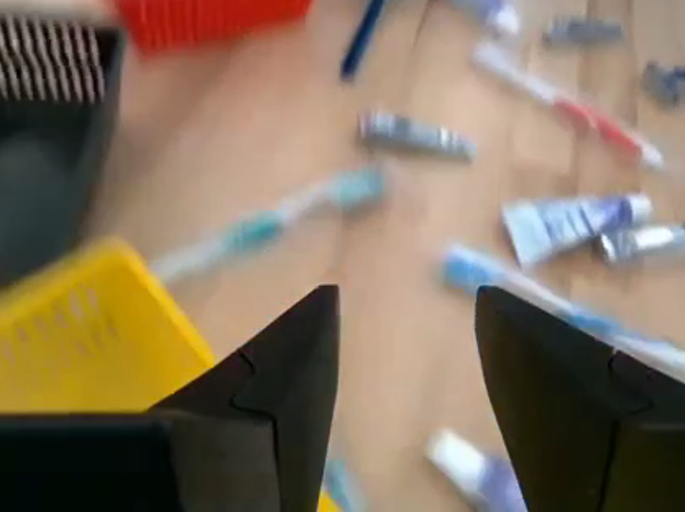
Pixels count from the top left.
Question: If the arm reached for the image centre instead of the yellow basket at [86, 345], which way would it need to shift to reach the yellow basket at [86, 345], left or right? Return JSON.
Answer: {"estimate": "left"}

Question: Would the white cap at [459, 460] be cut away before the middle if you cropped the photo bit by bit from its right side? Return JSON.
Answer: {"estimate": "yes"}

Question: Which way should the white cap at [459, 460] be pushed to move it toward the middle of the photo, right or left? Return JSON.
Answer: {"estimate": "left"}

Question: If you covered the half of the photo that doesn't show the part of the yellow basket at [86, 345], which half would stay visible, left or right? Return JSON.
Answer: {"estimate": "left"}

